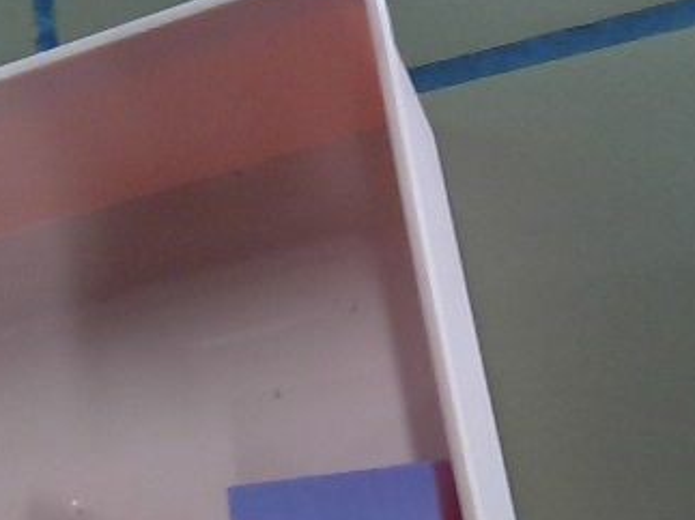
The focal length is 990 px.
From the camera's point of view, which is nearer: the spot at pixel (448,493) or the spot at pixel (657,248)? Answer in a sentence. Depth-wise, of the spot at pixel (448,493) and the spot at pixel (657,248), the nearer is the spot at pixel (448,493).
What's the spatial distance between the spot at pixel (601,16) and the spot at pixel (276,512)? Answer in a sentence. The straight-line distance between the spot at pixel (601,16) and the spot at pixel (276,512) is 20 cm.
Quick one: depth of the spot at pixel (149,203)? Answer in a sentence. The distance from the camera to the spot at pixel (149,203) is 37 cm.
distance from camera to the spot at pixel (192,44)? Answer in a sentence. Along the camera's viewing axis, the spot at pixel (192,44) is 28 cm out.
How far away does the spot at pixel (601,16) sit from the point where this was shot? Answer in a sentence. The range from the camera to the spot at pixel (601,16) is 34 cm.
